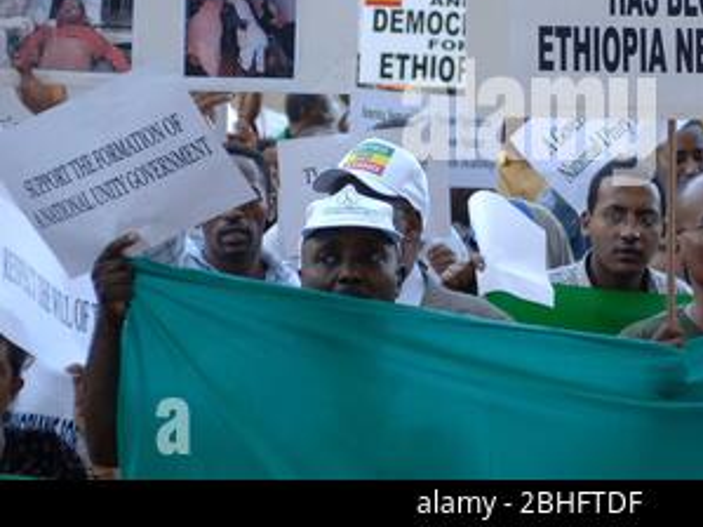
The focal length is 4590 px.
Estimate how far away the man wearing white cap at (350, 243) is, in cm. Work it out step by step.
Edge pixels: (351, 186), (351, 296)
Actual size: about 25.5 cm
Size in the image = 296 - 186 = 110 px
Distance from the camera = focal length * actual size / size in the image = 4590 * 25.5 / 110 = 1064.0 cm
